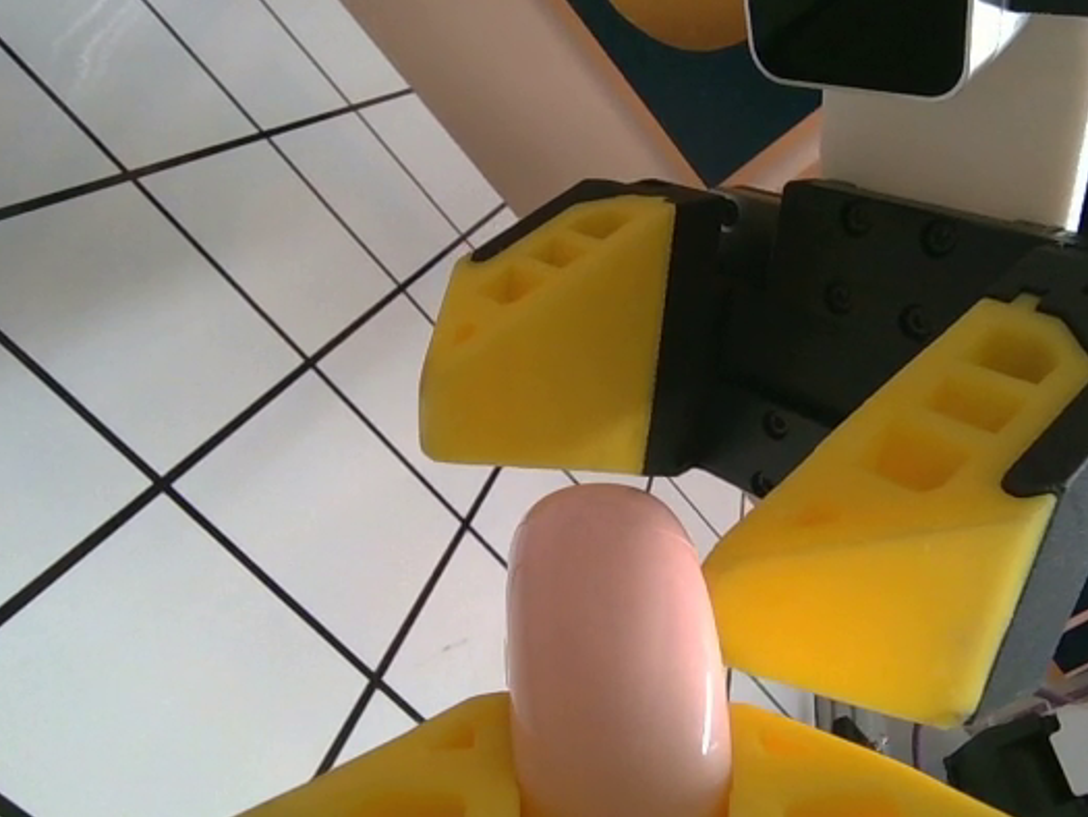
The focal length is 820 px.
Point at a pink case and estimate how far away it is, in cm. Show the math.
Position in the image: (616, 714)
Opposite edges: (513, 722), (727, 705)
Span in the image = sqrt((727 - 513)**2 + (722 - 705)**2) = 215 px
True span ~ 1.9 cm
Distance = focal length * true span / span in the image = 820 * 1.9 / 215 = 7.2 cm
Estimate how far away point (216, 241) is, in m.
0.346
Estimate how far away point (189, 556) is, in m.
0.264
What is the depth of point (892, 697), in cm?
10.0
